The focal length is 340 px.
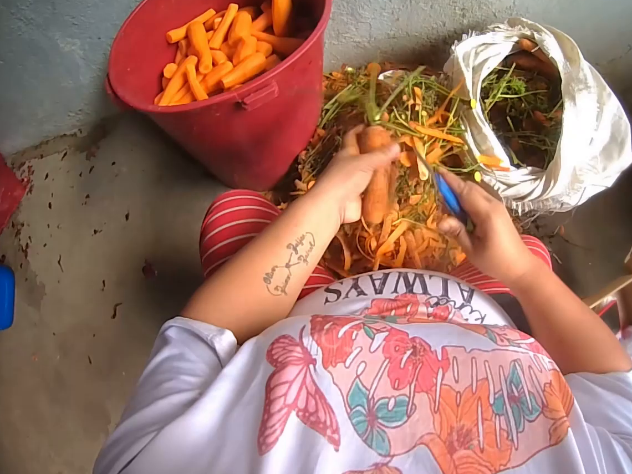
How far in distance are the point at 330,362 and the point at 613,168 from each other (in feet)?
2.445

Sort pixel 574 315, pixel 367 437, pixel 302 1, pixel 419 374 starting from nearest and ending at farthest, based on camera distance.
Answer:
1. pixel 367 437
2. pixel 419 374
3. pixel 574 315
4. pixel 302 1

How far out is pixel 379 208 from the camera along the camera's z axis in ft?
1.356

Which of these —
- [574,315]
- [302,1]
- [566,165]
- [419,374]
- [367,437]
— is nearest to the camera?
[367,437]

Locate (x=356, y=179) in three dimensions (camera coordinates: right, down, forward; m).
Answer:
(0.046, -0.068, 0.395)

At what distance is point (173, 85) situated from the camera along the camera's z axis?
0.656 metres

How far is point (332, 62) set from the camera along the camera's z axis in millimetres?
1005

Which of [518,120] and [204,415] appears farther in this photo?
[518,120]

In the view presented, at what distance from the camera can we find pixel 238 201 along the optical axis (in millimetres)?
506

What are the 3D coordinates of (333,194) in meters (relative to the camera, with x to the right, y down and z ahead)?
(0.019, -0.049, 0.391)

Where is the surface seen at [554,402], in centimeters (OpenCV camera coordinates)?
(17.0, 12.4, 18.3)

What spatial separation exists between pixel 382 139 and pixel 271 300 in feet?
0.799

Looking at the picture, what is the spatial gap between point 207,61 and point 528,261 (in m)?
0.692

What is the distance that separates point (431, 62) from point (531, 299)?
0.932 m

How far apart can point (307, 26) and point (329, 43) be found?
33.6cm

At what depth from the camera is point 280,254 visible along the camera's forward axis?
376mm

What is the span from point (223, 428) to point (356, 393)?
9.9 cm

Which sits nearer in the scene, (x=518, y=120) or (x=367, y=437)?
(x=367, y=437)

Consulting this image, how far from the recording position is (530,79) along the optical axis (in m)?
0.684

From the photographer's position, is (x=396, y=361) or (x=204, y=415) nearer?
(x=204, y=415)

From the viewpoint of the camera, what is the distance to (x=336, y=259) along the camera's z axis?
836 millimetres

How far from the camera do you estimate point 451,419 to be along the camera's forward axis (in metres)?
0.199

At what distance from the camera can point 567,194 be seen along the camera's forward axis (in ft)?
1.863
